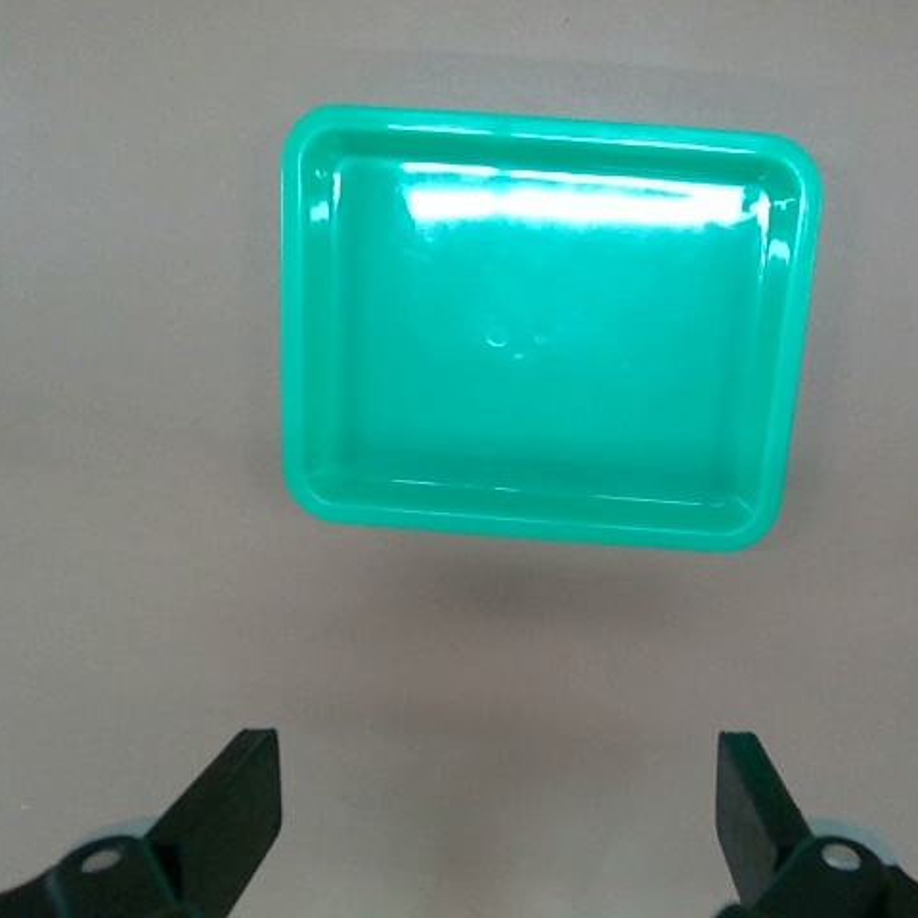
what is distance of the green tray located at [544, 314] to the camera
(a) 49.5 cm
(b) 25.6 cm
(a)
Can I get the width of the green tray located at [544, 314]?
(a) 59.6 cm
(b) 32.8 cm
(b)
